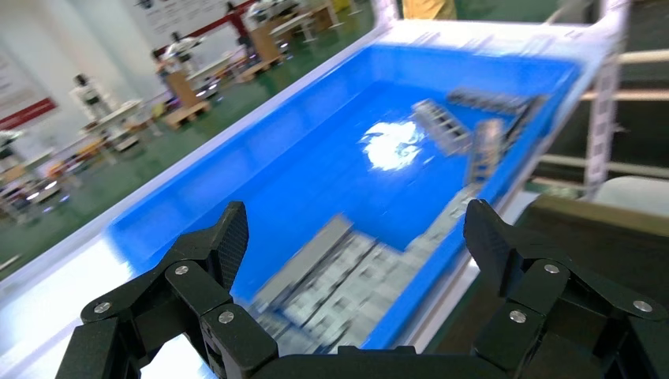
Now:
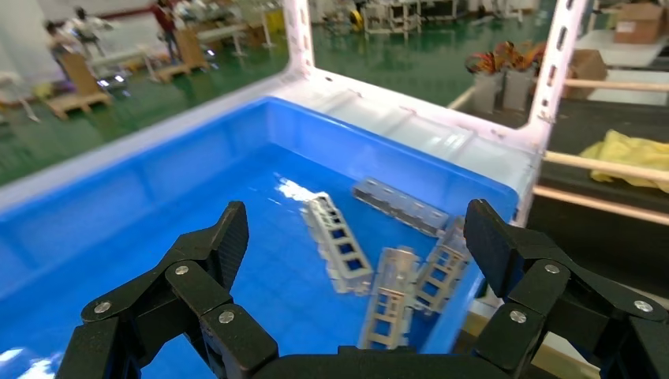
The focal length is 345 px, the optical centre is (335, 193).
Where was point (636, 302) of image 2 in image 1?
on the gripper
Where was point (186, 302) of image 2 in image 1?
on the gripper
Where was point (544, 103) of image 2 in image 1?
out of view
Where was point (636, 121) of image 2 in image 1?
out of view
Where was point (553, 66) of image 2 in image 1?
out of view
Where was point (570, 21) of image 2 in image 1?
out of view
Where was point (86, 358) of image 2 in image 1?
on the gripper
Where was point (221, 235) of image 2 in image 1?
on the gripper
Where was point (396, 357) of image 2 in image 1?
on the gripper
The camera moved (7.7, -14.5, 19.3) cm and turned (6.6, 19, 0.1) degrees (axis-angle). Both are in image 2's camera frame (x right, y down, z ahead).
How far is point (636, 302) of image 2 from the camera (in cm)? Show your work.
Match in image 1: it moves with the camera, so can't triangulate
Estimated depth: about 9.1 cm
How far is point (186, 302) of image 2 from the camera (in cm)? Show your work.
Match in image 1: it moves with the camera, so can't triangulate
Estimated depth: about 9.1 cm
